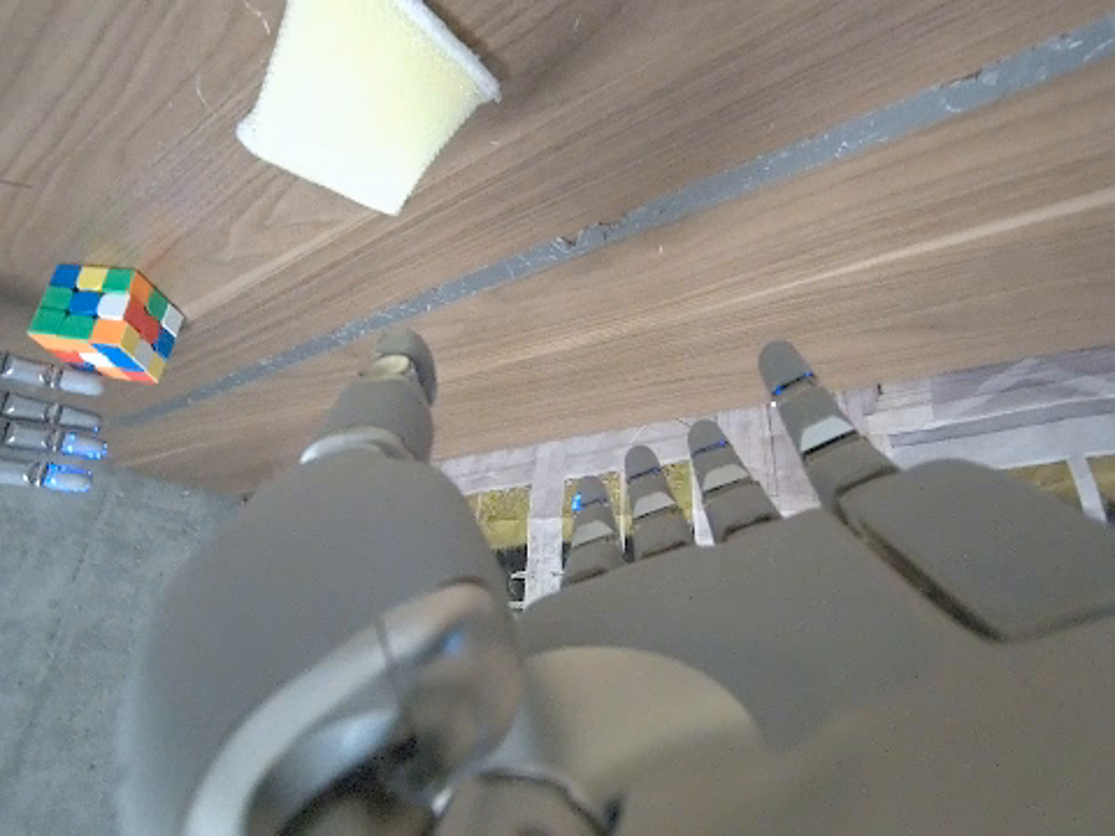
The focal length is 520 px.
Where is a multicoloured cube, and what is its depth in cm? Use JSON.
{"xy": [103, 323], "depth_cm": 35.3}
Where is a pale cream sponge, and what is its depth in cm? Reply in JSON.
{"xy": [377, 82], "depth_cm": 22.4}
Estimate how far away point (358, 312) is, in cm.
40.1
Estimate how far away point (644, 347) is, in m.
0.42
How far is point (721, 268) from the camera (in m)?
0.33
